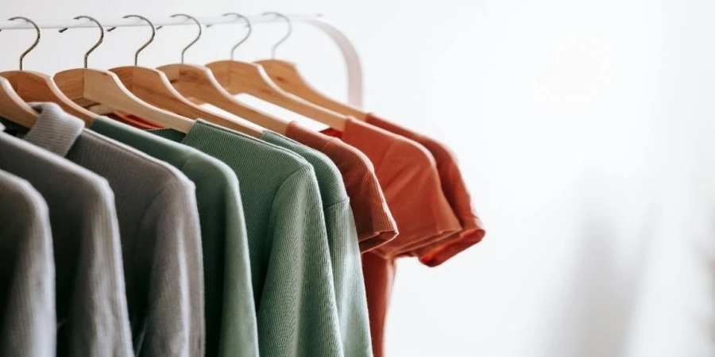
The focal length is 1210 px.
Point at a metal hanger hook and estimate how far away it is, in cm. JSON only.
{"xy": [100, 35], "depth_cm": 166.8}
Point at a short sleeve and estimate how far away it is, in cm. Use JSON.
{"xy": [413, 198], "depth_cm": 167.3}
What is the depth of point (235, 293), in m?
1.302
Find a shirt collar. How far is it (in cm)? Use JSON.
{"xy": [54, 128], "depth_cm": 129.3}
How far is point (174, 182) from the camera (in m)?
1.241
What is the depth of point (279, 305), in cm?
137.7
